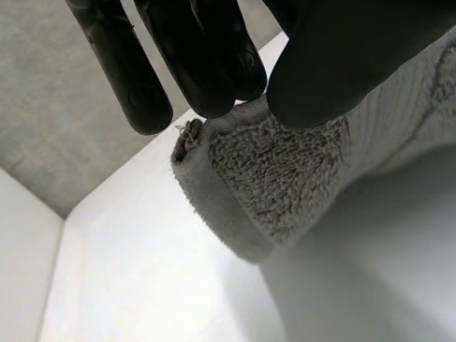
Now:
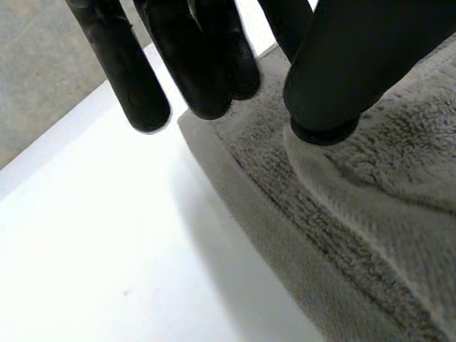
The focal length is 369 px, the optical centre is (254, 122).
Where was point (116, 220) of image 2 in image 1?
[183, 222]
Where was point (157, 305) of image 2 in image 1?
[208, 255]
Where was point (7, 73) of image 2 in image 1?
[97, 128]
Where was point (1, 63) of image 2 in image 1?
[94, 121]
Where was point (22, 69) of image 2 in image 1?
[107, 125]
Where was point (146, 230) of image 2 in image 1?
[200, 225]
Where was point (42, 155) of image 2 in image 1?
[122, 185]
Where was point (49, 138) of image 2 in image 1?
[123, 173]
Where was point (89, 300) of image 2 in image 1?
[174, 257]
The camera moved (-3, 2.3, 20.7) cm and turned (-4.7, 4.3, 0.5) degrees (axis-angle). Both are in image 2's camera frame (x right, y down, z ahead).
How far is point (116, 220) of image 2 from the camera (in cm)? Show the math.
In image 1: (183, 222)
Lens distortion: small
Without the rotation = (183, 222) rotated by (4.7, -4.3, -0.5) degrees = (156, 192)
Shift in x = 156 - 116 = 40 px
Pixels from centre = 156 - 254 = -98 px
Depth = (focal length * move right - pixels from centre * move ahead) / shift = (369 * (-3) - (-98) * 20.7) / 40 = (-1107 - (-2028.6)) / 40 = 921.6 / 40 = 23.0 cm
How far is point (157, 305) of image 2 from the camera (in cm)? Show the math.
In image 1: (208, 255)
Lens distortion: small
Without the rotation = (208, 255) rotated by (4.7, -4.3, -0.5) degrees = (182, 224)
Shift in y = 224 - 305 = -81 px
Pixels from centre = 224 - 122 = 102 px
Depth = (focal length * move down - pixels from centre * move ahead) / shift = (369 * 2.3 - 102 * 20.7) / (-81) = (848.7 - 2111.4) / (-81) = -1262.7 / (-81) = 15.6 cm
